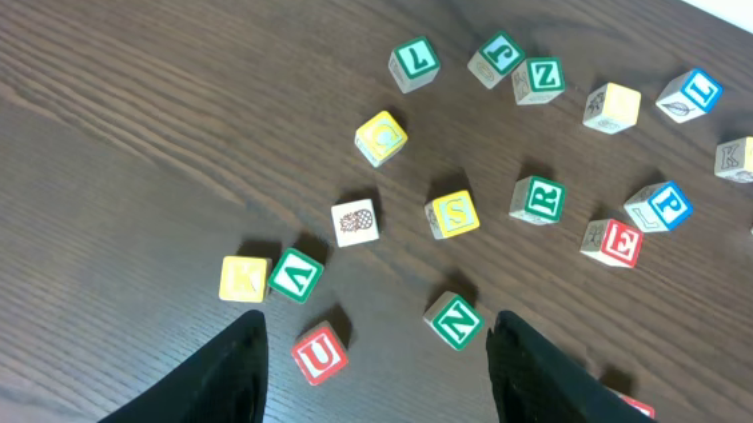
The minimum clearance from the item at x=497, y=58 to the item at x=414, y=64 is 3.4 cm.
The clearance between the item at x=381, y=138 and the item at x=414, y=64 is 3.2 cm.
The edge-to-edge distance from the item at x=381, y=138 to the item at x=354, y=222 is 3.1 cm.
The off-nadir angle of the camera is 8 deg.
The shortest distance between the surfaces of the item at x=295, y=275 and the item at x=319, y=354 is 2.0 cm.
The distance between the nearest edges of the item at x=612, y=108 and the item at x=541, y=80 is 3.3 cm.
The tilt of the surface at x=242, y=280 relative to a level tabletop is 1 deg.
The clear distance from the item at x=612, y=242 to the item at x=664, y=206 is 1.9 cm.
